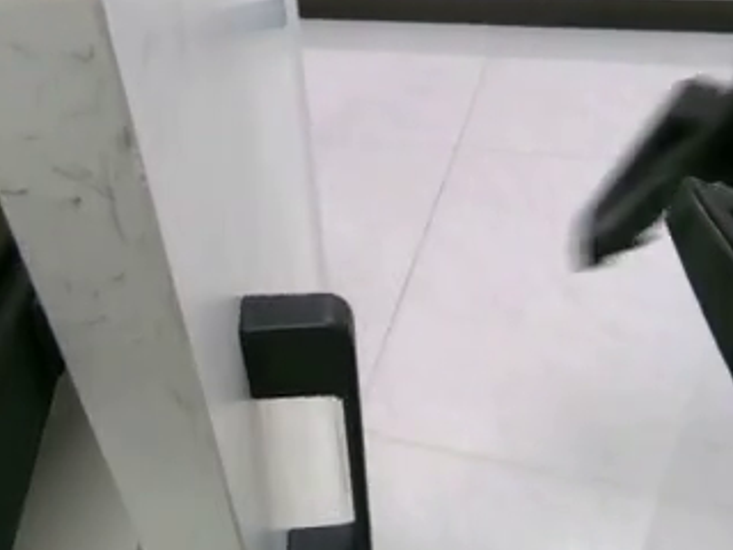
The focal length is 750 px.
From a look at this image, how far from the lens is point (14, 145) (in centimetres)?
8.3

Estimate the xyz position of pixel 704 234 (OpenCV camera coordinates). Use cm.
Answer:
(5.4, -0.6, 12.0)

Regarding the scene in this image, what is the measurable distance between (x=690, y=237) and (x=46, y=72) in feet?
0.333

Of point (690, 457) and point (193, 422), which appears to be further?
point (690, 457)

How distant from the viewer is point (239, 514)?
12.6cm

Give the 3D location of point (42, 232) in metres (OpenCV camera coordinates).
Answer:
(-0.039, -0.005, 0.089)

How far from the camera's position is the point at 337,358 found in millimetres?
151

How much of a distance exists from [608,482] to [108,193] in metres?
0.750

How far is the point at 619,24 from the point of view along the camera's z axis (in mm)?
1541

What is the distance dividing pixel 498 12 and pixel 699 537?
3.938 ft

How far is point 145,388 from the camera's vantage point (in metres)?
0.104

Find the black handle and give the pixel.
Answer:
[305, 441]

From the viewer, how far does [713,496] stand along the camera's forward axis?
73.7 centimetres

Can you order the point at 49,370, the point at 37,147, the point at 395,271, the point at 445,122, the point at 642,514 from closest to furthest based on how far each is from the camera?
the point at 37,147 < the point at 49,370 < the point at 642,514 < the point at 395,271 < the point at 445,122

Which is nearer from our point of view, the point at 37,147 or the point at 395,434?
the point at 37,147

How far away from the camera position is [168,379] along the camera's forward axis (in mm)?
104

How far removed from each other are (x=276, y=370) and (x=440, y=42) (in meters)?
1.467

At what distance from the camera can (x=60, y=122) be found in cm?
8.2
